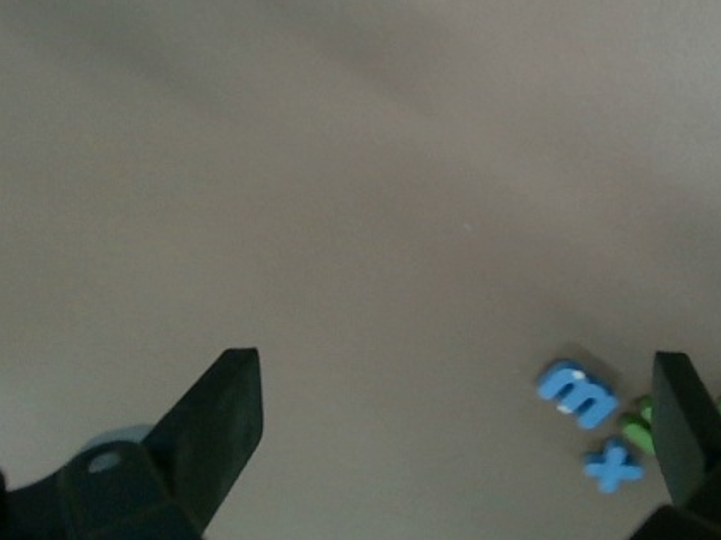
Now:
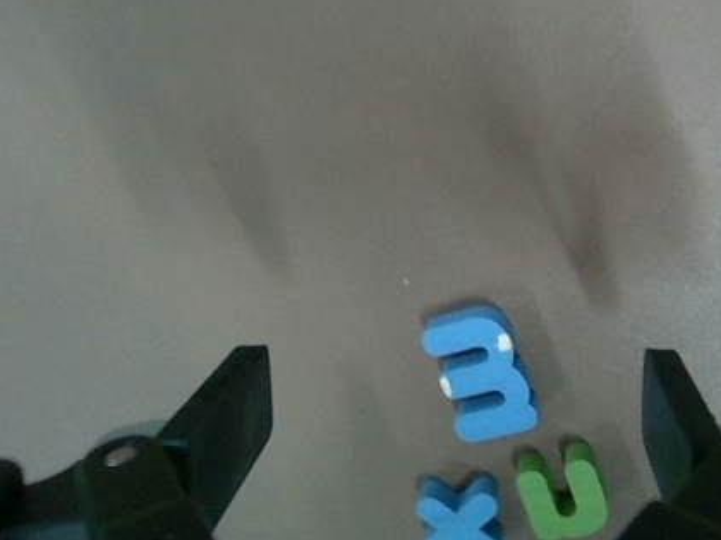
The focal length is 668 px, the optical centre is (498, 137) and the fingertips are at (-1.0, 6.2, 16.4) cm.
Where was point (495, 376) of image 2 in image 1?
[584, 391]
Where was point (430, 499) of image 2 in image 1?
[589, 464]
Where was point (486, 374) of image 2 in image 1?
[579, 392]
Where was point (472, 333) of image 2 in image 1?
[560, 378]
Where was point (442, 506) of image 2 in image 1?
[596, 465]
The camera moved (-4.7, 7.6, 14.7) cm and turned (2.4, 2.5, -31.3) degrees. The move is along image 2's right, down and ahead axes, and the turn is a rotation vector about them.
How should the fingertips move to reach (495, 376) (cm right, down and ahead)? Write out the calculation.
In image 1: (584, 391)
Lens distortion: small
Corrected for the turn = (584, 391) rotated by (-2.4, -2.5, 31.3) degrees = (403, 422)
Disparity in x = 403 − 495 = -92 px
Pixels from centre = 403 − 498 = -95 px
Depth = (focal length × move right − pixels from centre × move ahead) ÷ disparity = (668 × (-4.7) − (-95) × 14.7) ÷ (-92) = (-3139.6 − (-1396.5)) ÷ (-92) = -1743.1 ÷ (-92) = 18.9 cm
Right of the camera = (x − centre x) × depth ÷ focal length = (495 − 498) × 18.9 ÷ 668 = -0.1 cm
Down from the camera = (y − centre y) × depth ÷ focal length = (376 − 137) × 18.9 ÷ 668 = 6.8 cm
Offset = (right, down, depth) − fingertips = (-0.1, 6.8, 18.9) − (-1.0, 6.2, 16.4) = (0.9, 0.6, 2.5) cm
Would the fingertips close on that exact spot? no
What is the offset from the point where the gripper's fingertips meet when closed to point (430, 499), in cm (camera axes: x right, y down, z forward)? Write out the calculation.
In image 1: (589, 464)
Lens distortion: small
Corrected for the turn = (589, 464) rotated by (-2.4, -2.5, 31.3) degrees = (368, 490)
Disparity in x = 368 − 430 = -62 px
Pixels from centre = 368 − 498 = -130 px
Depth = (focal length × move right − pixels from centre × move ahead) ÷ disparity = (668 × (-4.7) − (-130) × 14.7) ÷ (-62) = (-3139.6 − (-1911)) ÷ (-62) = -1228.6 ÷ (-62) = 19.8 cm
Right of the camera ≈ -2.0 cm
Down from the camera ≈ 10.9 cm
Offset = (right, down, depth) − fingertips = (-2.0, 10.9, 19.8) − (-1.0, 6.2, 16.4) = (-1.0, 4.7, 3.4) cm
Would the fingertips close on that exact spot? no
